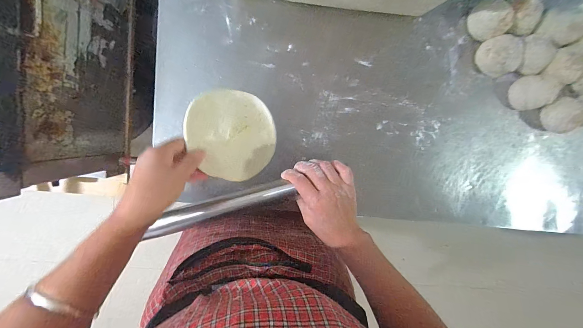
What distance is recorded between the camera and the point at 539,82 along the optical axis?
0.44m

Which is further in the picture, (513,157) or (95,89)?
(95,89)

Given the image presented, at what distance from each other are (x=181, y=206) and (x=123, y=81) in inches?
18.57

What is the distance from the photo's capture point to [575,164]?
488 mm

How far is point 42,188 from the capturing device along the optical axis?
67.5 centimetres

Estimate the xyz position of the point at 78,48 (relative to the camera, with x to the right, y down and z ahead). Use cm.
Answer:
(-42.0, -22.7, 49.7)

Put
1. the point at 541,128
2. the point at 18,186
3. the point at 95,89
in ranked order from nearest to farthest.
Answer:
the point at 18,186, the point at 541,128, the point at 95,89

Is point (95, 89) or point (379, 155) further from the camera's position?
point (95, 89)

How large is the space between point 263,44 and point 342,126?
0.19 m

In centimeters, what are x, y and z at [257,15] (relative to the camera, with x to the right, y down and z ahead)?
(-5.6, -24.0, 40.8)

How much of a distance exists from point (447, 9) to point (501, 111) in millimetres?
207

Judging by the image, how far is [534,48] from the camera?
16.16 inches

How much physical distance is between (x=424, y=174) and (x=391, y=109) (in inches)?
5.36

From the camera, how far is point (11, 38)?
0.37m

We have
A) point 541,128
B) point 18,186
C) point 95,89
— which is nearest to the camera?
point 18,186

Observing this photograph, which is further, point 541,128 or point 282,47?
point 541,128

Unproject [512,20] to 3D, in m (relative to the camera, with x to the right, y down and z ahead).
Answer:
(0.354, -0.229, 0.404)

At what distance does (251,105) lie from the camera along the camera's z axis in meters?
0.40

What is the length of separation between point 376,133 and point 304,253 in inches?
9.59

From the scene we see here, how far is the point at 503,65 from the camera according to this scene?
0.42 m

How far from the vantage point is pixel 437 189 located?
0.47 m

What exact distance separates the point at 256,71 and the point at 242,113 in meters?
0.09

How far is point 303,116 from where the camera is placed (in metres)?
0.44
